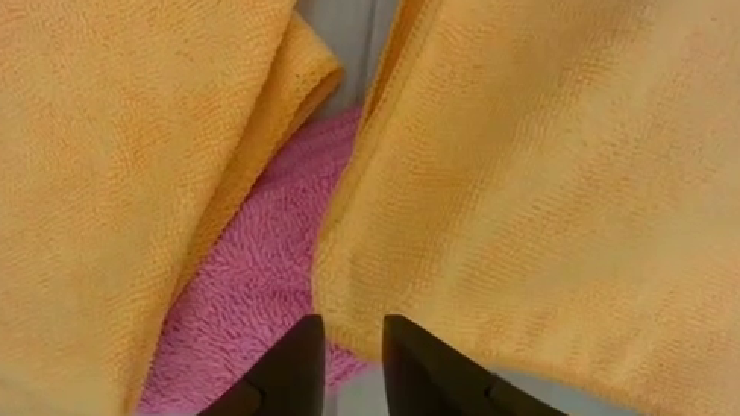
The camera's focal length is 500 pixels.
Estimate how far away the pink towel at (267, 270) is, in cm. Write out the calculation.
Physical size ≈ 11.3 cm
Edges: (172, 413), (352, 143)
Size in pixels = √((352 − 172)² + (413 − 143)²) = 324 px
Depth = focal length × physical size / size in pixels = 500 × 11.3 / 324 = 17.4 cm
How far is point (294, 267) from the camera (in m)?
0.160
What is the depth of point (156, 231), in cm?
15.0
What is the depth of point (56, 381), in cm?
15.3
